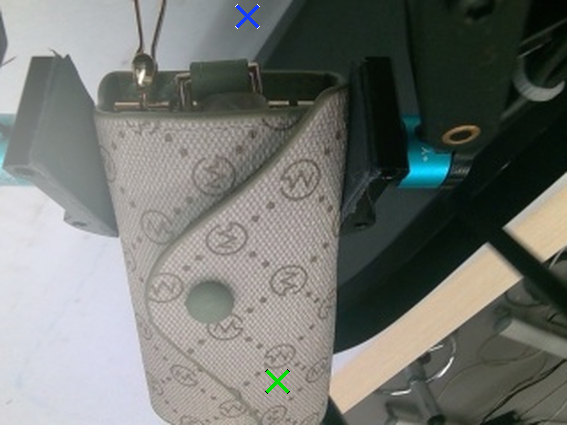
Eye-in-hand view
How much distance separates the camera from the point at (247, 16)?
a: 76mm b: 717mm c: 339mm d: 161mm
d
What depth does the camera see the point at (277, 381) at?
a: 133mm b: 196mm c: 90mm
c
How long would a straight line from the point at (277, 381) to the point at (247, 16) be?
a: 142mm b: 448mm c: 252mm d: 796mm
a
